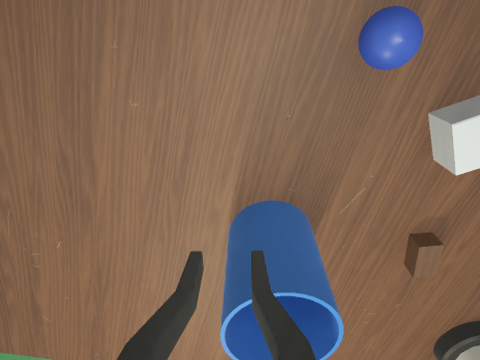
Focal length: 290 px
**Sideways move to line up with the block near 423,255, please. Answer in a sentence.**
The lateral offset of the block near 423,255 from the gripper fingertips is 18.0 cm to the right.

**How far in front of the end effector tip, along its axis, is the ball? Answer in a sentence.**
Counting only the direction the gripper points, the ball is ahead of the jaw tips by 9.6 cm.

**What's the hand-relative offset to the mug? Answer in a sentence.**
I can touch the mug with my fingertips by moving 3.5 cm to the right, 5.2 cm down and 3.9 cm forward.

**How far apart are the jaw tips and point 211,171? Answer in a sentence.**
The gap between the jaw tips and point 211,171 is about 13.7 cm.

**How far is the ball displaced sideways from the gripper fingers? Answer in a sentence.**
The horizontal offset in the image from the tool tip to the ball is 9.9 cm to the right.

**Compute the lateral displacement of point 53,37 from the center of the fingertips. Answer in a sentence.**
The lateral shift required before the jaws line up with point 53,37 is 13.2 cm to the left.

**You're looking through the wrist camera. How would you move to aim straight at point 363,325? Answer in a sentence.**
Aligning the claw with point 363,325 in the tool frame takes 15.0 cm to the right and 23.3 cm down.

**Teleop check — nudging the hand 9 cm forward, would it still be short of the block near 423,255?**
yes

